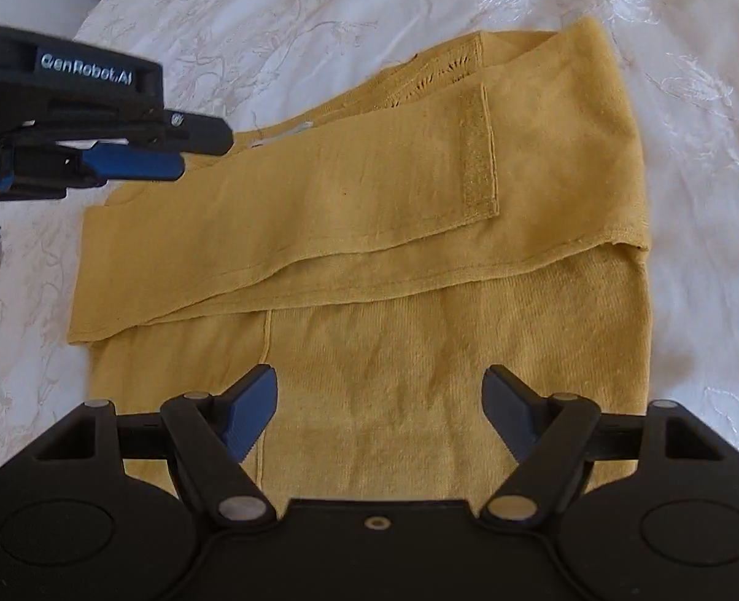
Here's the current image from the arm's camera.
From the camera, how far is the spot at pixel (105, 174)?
15.2 centimetres
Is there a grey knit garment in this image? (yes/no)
No
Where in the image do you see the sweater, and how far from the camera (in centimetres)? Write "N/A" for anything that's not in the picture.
(406, 333), 21.3 centimetres
